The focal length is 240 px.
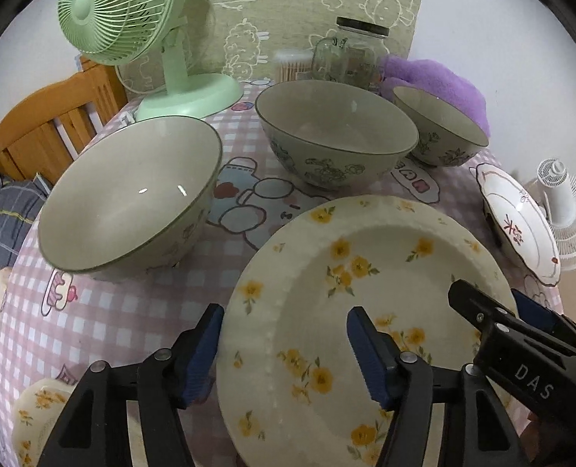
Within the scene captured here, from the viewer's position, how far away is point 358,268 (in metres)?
0.145

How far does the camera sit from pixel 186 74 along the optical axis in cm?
27.2

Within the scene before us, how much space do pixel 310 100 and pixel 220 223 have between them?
0.447 ft

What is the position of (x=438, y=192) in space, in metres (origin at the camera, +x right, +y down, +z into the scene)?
(0.163, -0.047, 0.218)

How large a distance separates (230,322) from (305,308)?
1.64 inches

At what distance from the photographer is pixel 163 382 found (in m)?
0.057

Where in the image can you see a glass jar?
[356,51]

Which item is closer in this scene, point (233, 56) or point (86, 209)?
point (86, 209)

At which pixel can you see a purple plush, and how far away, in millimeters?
(448, 81), 252 millimeters

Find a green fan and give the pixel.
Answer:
(127,35)

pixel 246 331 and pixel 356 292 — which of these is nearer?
pixel 246 331

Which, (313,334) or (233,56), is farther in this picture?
(233,56)

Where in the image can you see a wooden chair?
(51, 120)

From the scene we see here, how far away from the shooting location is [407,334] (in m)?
0.128

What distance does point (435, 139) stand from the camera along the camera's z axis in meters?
0.184

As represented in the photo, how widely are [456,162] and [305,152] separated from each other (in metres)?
0.184

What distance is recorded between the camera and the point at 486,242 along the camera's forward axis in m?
0.184

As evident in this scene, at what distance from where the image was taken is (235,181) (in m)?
0.203

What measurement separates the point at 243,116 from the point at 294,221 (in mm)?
204

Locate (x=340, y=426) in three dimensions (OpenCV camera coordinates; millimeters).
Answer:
(28, 101, 92)

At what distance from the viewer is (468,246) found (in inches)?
5.44
